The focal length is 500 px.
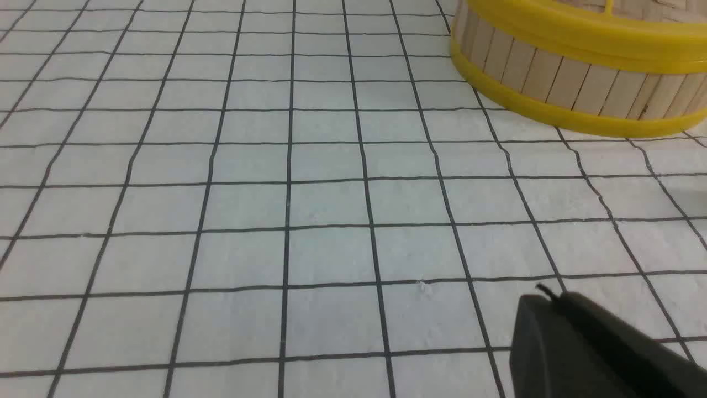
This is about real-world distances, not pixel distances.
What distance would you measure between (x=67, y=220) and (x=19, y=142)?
8.6 centimetres

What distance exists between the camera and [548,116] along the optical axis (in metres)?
0.363

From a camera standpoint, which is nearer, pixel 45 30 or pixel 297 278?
pixel 297 278

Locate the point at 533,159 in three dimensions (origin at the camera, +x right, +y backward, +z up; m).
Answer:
(0.120, -0.338, 0.031)

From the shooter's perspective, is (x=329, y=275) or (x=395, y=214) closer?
(x=329, y=275)

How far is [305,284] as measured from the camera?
25.3cm

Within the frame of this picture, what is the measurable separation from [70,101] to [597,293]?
0.358 m

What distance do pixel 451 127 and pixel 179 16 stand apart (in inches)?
10.70

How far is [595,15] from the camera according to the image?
0.313 m

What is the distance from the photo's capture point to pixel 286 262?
0.860 ft

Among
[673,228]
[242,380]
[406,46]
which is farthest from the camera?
[406,46]

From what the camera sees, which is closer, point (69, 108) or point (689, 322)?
point (689, 322)

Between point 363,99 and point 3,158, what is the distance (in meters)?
0.237

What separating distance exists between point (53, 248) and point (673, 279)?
1.080 feet

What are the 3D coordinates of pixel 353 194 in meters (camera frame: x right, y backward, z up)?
(-0.001, -0.302, 0.007)

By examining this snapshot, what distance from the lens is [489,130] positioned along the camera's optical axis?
358 mm

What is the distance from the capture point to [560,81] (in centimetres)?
34.3

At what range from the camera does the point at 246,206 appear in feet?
0.950

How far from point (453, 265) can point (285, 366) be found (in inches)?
4.07

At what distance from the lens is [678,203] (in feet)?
1.034

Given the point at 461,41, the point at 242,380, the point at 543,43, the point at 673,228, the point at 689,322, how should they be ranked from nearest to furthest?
the point at 242,380 < the point at 689,322 < the point at 673,228 < the point at 543,43 < the point at 461,41

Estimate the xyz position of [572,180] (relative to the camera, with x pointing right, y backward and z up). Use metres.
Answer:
(0.140, -0.324, 0.016)

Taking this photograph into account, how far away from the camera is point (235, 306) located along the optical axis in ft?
0.793
